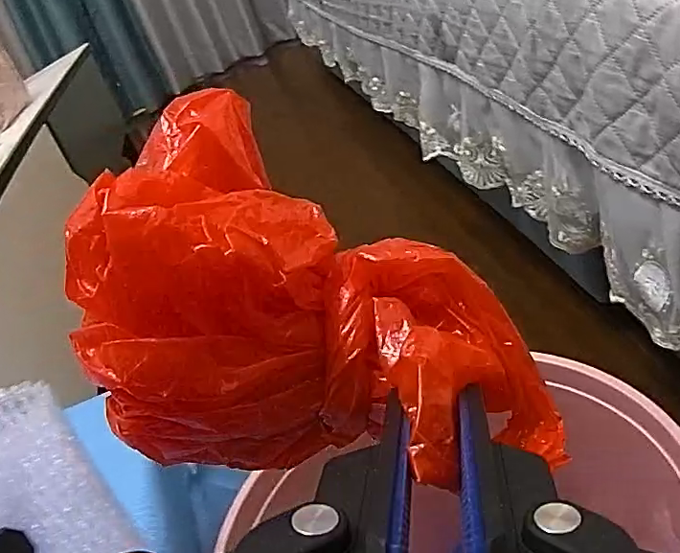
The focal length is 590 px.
Operator: The crumpled red plastic bag at (233,327) or the bubble wrap at (32,480): which one is nearer the camera?
Robot: The crumpled red plastic bag.
Operator: Pixel (188,170) or pixel (644,466): which one is nearer the camera?
Robot: Pixel (188,170).
Operator: The pink bin at (664,461) or pixel (49,469): which one is nearer the camera?
Robot: Pixel (49,469).
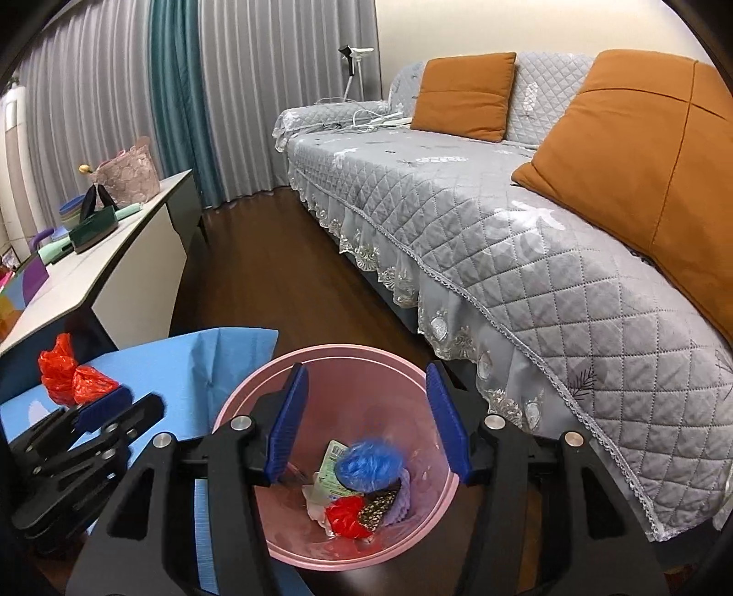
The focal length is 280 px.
Operator: The pink bin at (351,397) or pixel (206,196): which one is nearer the camera?
Robot: The pink bin at (351,397).
Operator: Pixel (367,355) or pixel (565,330): which one is nearer the camera?
Robot: Pixel (565,330).
Operator: Pixel (383,129) or pixel (289,299): which one is nearer the camera?
Robot: Pixel (289,299).
